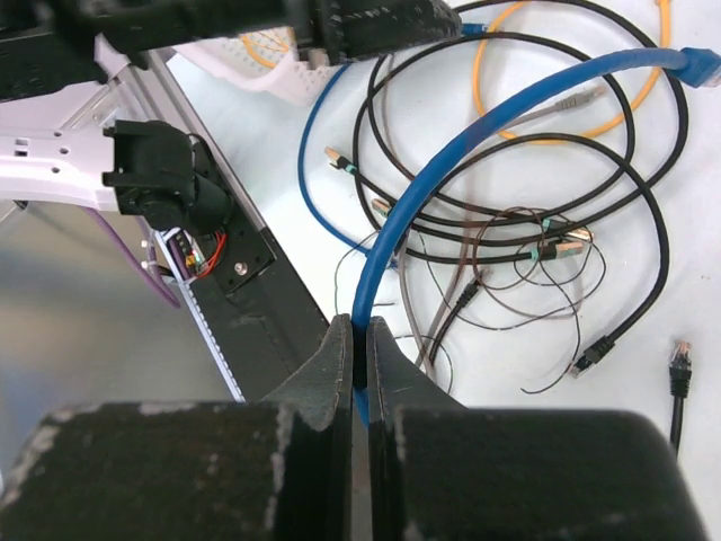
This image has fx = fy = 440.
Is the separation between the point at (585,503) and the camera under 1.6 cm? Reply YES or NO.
NO
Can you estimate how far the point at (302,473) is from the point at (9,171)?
about 42.6 cm
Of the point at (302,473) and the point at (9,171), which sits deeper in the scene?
the point at (9,171)
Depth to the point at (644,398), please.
about 34.6 cm
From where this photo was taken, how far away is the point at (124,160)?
about 38.5 cm
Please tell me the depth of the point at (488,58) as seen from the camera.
about 45.3 cm
